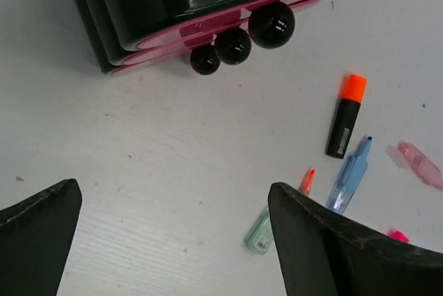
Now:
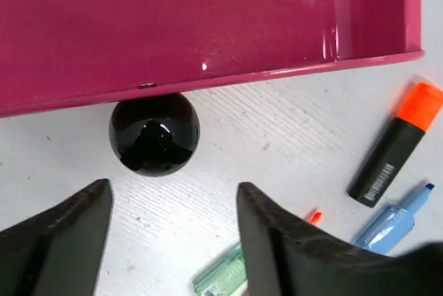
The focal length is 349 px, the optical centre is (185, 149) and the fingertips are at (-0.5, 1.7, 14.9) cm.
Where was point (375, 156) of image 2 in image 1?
[336, 125]
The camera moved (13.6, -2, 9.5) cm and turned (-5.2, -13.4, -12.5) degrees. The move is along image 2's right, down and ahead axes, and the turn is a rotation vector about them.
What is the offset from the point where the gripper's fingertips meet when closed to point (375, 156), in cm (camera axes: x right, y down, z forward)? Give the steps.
In image 1: (336, 125)
Lens distortion: small
Without the rotation = (336, 125) rotated by (5.2, 13.4, 12.5) degrees = (453, 136)
Disparity in x = 453 - 375 = 78 px
Pixels from centre = 453 - 185 = 268 px
Depth = (focal length · move right - pixels from centre · move ahead) / disparity = (349 · 13.6 - 268 · 9.5) / 78 = (4746.4 - 2546) / 78 = 2200.4 / 78 = 28.2 cm
Right of the camera ≈ 15.6 cm
Down from the camera ≈ 0.6 cm
Offset = (right, down, depth) - fingertips = (15.6, 0.6, 28.2) - (-0.5, 1.7, 14.9) = (16.1, -1.1, 13.3) cm
If I closed now, would that point be between the fingertips? no
